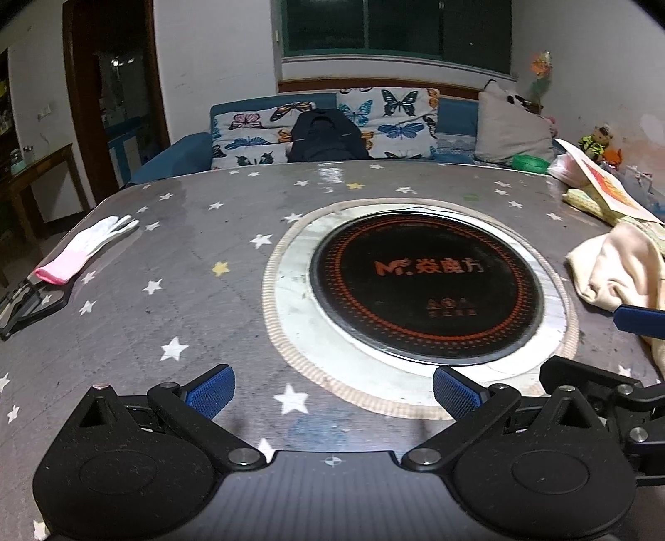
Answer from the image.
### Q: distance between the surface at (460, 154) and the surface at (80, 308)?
About 204 cm

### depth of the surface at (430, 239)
About 34 cm

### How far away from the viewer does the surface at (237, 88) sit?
About 161 cm

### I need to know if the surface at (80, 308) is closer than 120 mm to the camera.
No

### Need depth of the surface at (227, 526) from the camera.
About 4 cm

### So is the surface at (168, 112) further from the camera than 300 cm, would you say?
No

